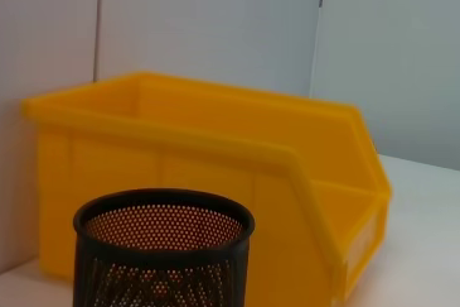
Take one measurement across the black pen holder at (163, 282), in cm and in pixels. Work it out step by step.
Actual span ≈ 7.6 cm
Opposite edges: (73, 283), (244, 287)
Span in pixels = √((244 - 73)² + (287 - 283)²) = 171 px
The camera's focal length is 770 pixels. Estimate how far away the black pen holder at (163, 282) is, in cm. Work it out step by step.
Depth = focal length × actual span / span in pixels = 770 × 7.6 / 171 = 34.2 cm
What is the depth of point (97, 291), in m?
0.335
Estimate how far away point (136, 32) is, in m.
0.605
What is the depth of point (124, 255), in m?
0.326
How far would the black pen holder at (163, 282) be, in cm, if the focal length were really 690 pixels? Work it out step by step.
Depth = focal length × actual span / span in pixels = 690 × 7.6 / 171 = 30.7 cm
